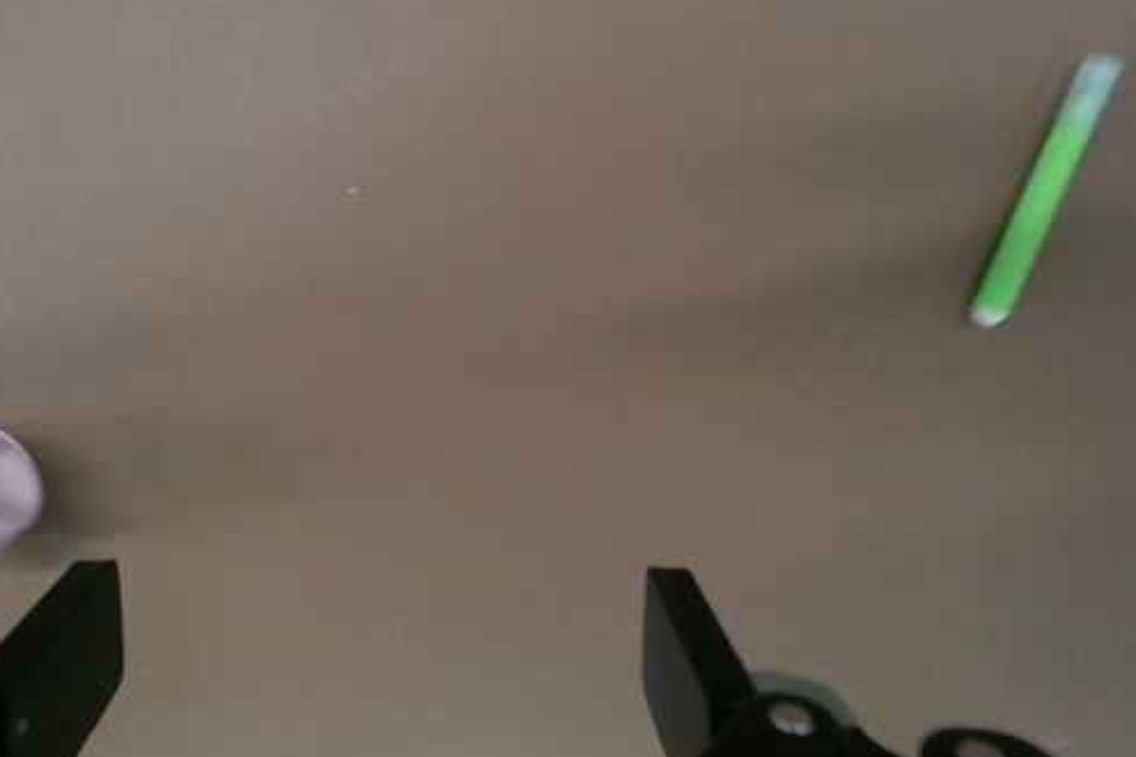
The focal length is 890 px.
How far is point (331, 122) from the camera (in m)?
0.484
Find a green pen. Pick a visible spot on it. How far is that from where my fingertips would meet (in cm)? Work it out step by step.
Where the fingertips would meet: pixel (392, 586), depth ~ 16.4 cm
Green pen: pixel (1066, 145), depth ~ 41.4 cm
Ahead = object depth - fingertip depth = 41.4 - 16.4 = 25.0 cm
Right of the fingertips ~ 30.0 cm
Down from the fingertips ~ -11.5 cm
Distance = sqrt(ahead**2 + right**2 + down**2) = sqrt(25.0**2 + 30.0**2 + (-11.5)**2) = 40.7 cm
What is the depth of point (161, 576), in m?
0.580
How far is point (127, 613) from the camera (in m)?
0.593
